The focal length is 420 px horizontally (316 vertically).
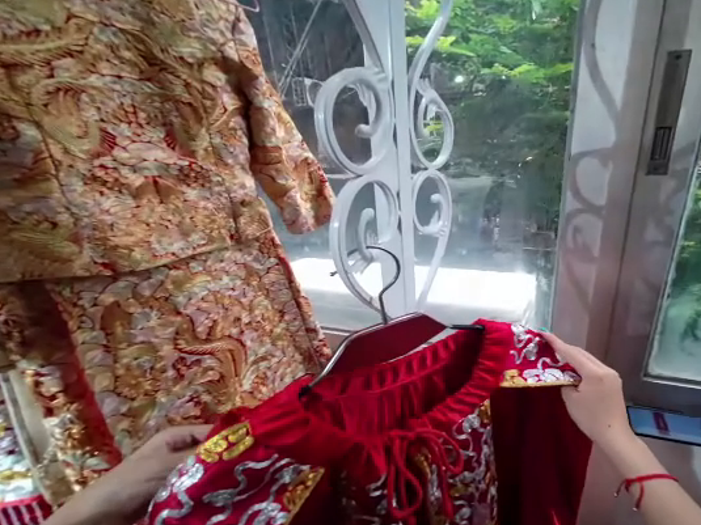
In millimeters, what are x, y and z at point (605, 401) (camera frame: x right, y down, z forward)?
(251, 183, 380)

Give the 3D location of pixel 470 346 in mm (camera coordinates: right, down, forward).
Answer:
(123, 114, 415)

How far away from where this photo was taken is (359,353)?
0.34 metres

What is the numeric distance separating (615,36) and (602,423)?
56.8cm

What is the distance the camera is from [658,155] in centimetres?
47.9

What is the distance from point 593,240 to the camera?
0.56m

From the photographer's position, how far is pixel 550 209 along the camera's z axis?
58.8cm

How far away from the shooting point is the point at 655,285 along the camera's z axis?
0.55m

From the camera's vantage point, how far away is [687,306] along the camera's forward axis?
1.81 metres

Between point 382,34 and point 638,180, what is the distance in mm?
410

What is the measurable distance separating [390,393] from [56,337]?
0.35m

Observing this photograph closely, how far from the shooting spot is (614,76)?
1.527 ft

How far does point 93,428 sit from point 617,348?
709 mm

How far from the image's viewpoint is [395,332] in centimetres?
35.6

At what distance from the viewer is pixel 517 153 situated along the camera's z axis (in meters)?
2.80

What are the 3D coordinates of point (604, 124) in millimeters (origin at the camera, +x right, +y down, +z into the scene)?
(325, -235, 494)
